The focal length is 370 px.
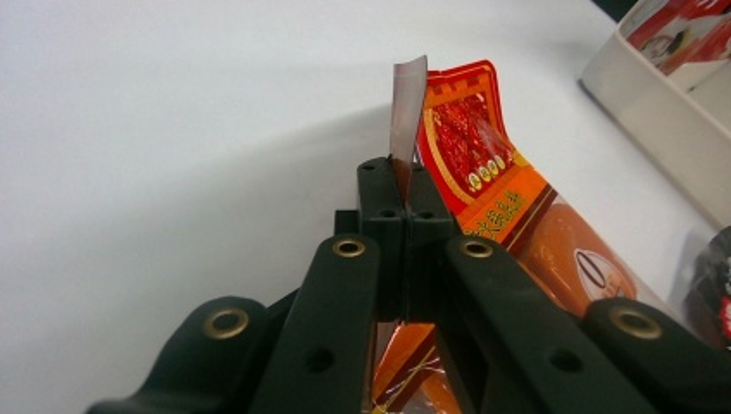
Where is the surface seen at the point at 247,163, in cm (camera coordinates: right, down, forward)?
(-5.2, -1.9, 16.8)

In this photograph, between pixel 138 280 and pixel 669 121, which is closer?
pixel 138 280

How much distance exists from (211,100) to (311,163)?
57 millimetres

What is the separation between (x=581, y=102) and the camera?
33.7cm

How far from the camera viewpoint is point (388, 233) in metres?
0.09

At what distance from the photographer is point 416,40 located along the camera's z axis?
289mm

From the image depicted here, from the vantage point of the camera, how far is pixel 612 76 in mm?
322

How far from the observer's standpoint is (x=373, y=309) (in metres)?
0.06

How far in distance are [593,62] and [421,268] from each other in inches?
13.65

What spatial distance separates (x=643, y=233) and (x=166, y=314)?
294mm

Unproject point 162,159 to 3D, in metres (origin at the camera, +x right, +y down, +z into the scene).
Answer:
(-0.083, -0.019, 0.154)

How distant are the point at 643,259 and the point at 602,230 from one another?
3.3cm

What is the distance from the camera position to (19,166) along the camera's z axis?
13.2 centimetres

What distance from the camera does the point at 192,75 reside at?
186 mm

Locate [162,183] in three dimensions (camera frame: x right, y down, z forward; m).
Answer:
(-0.080, -0.009, 0.148)

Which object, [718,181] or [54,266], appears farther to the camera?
[718,181]

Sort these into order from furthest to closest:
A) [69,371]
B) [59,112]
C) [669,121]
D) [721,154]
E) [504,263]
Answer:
1. [669,121]
2. [721,154]
3. [59,112]
4. [69,371]
5. [504,263]

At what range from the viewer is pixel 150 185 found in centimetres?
14.6

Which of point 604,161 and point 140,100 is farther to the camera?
point 604,161

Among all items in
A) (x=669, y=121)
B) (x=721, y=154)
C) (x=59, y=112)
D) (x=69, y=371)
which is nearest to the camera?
(x=69, y=371)

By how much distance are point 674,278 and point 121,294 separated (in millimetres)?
309

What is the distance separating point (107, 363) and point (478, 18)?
0.38 metres

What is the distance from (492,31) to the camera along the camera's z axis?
35.2cm
